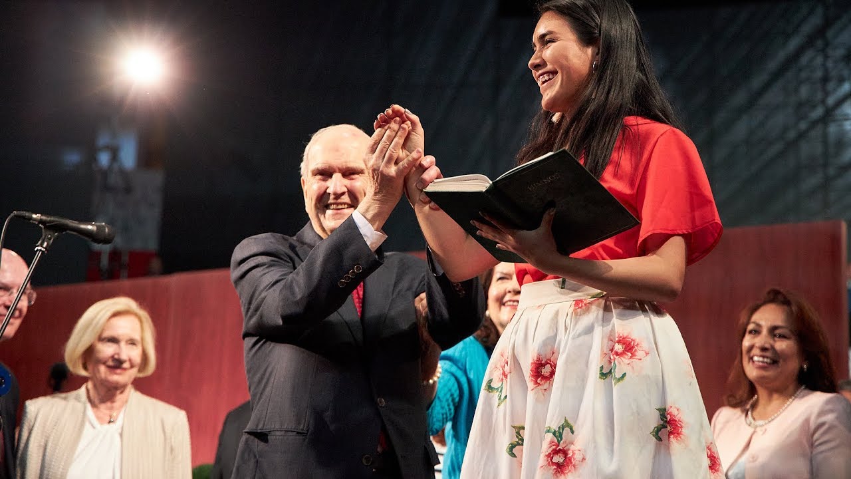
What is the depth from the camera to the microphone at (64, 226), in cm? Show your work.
Opposite edges: (3, 226), (115, 233)
Real size parallel to the image plane ≈ 30.6 cm
Size in pixels = √((115 − 3)² + (233 − 226)²) = 112 px
Focal length ≈ 830 px
Distance from the camera = focal length × real size ÷ size in pixels = 830 × 30.6 ÷ 112 = 226.8 cm
